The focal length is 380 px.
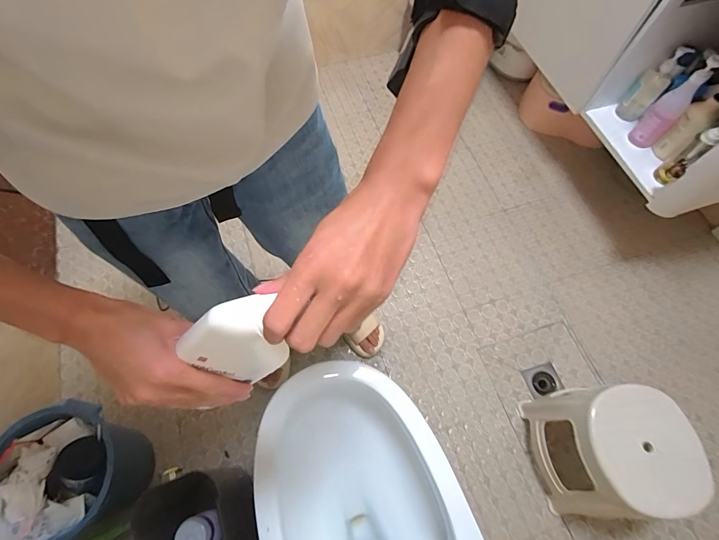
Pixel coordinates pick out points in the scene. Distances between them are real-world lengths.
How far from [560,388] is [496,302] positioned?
31.0 centimetres

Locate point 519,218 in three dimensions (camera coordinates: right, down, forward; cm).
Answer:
(58.4, -18.9, 143.4)

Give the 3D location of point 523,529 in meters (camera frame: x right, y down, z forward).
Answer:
(0.427, 0.678, 1.026)

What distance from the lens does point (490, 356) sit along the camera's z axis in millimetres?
1216

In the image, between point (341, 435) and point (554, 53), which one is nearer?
point (341, 435)

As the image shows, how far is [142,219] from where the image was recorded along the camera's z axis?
0.412 m

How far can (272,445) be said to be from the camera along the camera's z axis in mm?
703

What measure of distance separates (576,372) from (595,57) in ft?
3.022

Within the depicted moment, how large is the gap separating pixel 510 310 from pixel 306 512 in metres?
0.877

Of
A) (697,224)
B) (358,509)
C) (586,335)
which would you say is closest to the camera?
(358,509)

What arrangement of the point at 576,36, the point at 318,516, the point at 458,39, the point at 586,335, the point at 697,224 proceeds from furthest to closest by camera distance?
the point at 697,224 → the point at 586,335 → the point at 576,36 → the point at 318,516 → the point at 458,39

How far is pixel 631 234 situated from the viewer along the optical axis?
4.733ft

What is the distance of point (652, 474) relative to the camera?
829 millimetres

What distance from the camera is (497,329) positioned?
1250mm

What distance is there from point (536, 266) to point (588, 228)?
27.6cm

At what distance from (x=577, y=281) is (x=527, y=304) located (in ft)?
0.695

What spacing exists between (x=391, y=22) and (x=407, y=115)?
1677 millimetres

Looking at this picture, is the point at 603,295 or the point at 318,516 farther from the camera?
the point at 603,295

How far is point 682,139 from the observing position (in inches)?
42.94

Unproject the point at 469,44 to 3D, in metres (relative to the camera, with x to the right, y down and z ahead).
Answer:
(0.072, -0.149, 0.257)

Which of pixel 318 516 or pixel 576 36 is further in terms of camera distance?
pixel 576 36

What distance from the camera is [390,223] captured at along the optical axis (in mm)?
269

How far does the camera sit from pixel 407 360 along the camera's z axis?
3.888 feet
